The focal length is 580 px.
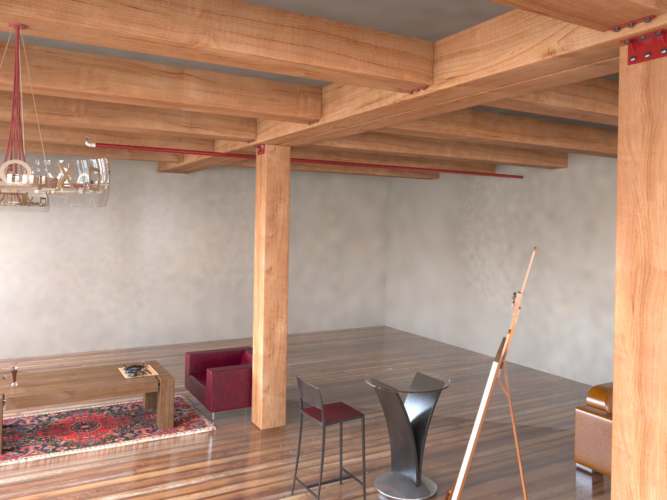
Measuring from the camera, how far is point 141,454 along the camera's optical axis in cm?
552

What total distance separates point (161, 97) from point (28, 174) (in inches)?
81.2

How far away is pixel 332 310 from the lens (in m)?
12.0

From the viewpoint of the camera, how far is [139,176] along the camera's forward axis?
10.1 metres

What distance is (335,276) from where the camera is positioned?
39.5 feet

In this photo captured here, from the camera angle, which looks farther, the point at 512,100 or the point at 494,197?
the point at 494,197

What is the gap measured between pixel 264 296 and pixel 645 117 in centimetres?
444

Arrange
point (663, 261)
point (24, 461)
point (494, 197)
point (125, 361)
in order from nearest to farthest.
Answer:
point (663, 261)
point (24, 461)
point (125, 361)
point (494, 197)

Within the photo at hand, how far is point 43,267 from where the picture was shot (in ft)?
30.7

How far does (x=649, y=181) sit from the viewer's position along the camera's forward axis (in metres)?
2.49

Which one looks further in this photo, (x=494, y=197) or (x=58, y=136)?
(x=494, y=197)

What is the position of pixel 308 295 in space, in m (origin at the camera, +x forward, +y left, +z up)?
(11.72, 0.51, -1.47)

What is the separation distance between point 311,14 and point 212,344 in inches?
325

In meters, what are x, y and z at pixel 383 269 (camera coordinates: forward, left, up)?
(12.63, -1.10, -1.02)

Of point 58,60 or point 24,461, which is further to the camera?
point 24,461

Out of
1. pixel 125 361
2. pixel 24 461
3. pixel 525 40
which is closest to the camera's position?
pixel 525 40

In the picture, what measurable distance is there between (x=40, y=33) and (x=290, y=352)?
7862mm

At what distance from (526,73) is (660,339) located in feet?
4.95

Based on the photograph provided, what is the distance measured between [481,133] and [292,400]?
3995 millimetres

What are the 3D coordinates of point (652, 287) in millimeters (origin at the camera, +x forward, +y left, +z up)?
(2469, -1367, -274)

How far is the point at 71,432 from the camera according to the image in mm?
5994

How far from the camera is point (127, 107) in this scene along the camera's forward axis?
5.50 metres

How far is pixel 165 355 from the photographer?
951cm
